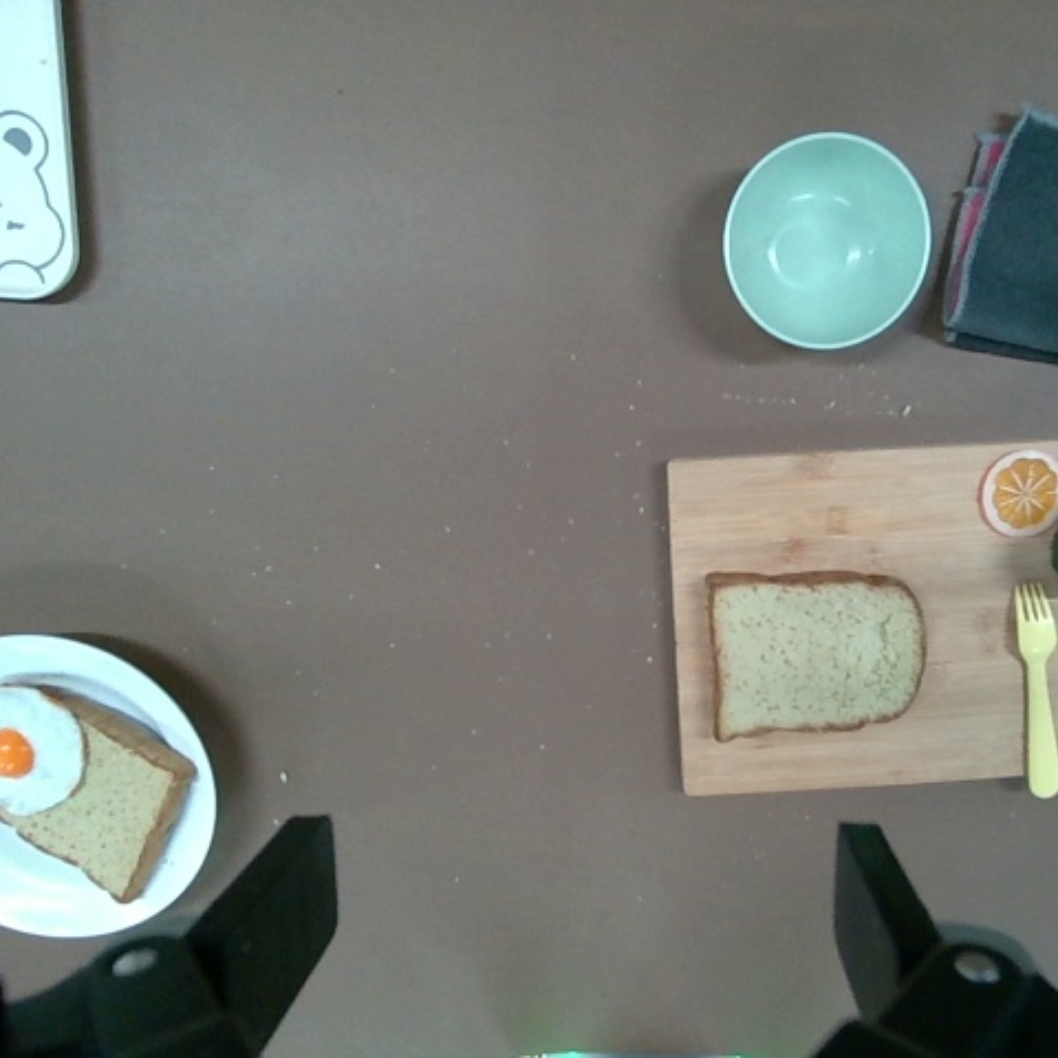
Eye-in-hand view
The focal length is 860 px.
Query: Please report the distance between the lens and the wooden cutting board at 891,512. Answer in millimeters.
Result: Approx. 560 millimeters
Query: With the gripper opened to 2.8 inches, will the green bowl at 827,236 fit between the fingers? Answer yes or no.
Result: No
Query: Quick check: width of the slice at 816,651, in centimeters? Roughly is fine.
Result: Approx. 14 centimeters
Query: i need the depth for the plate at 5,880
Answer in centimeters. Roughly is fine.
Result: Approx. 60 centimeters
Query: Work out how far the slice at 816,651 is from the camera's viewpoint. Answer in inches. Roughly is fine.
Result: Approx. 22 inches
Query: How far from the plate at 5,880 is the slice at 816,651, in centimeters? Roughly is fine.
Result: Approx. 59 centimeters
